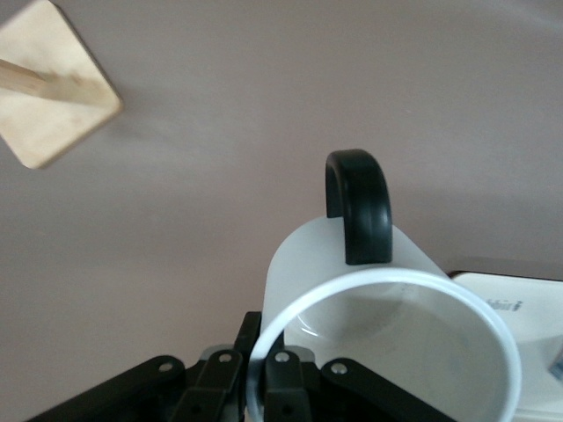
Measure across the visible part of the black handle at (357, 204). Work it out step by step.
Actual size ≈ 4.3 cm
Opposite edges: (354, 149), (362, 263)
Size in pixels = √((362 − 354)² + (263 − 149)²) = 114 px
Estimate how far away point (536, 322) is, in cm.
47.9
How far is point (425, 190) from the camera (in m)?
0.458
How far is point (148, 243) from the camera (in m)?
0.478
